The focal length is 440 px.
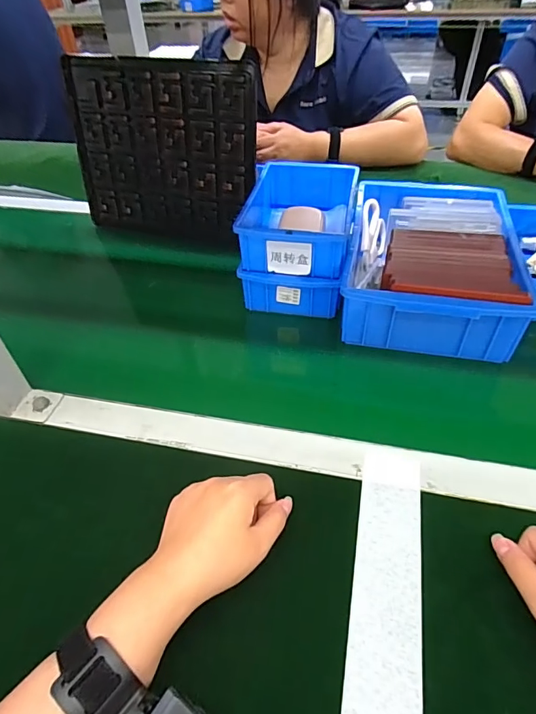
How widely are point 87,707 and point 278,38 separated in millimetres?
990

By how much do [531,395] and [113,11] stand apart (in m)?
0.72

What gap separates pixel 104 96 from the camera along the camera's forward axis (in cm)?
65.3

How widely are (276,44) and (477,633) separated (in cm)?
95.3

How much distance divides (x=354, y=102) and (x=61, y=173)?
2.231 ft

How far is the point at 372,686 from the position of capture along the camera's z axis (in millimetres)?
294

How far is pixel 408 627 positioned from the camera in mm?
317

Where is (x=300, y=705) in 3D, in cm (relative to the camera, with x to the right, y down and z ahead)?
(2.1, 22.9, 28.8)

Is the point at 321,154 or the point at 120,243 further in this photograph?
the point at 321,154

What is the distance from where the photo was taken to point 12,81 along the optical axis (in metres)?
1.16

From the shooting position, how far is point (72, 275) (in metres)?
1.90

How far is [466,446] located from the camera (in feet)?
1.79

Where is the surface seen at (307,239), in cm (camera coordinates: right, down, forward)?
(4.5, -13.5, 50.2)

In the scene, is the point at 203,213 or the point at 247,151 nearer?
the point at 247,151

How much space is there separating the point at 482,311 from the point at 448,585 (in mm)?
271

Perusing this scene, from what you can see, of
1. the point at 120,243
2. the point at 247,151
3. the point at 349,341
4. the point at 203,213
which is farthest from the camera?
the point at 120,243

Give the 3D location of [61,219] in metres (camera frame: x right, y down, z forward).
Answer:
(-0.808, -0.541, 1.721)

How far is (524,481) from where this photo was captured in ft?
1.30

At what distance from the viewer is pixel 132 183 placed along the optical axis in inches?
28.05

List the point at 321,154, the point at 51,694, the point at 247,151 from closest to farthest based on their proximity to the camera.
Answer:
1. the point at 51,694
2. the point at 247,151
3. the point at 321,154

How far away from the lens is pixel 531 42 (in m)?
0.85

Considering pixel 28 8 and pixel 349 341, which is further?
pixel 28 8

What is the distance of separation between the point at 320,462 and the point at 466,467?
0.14 m
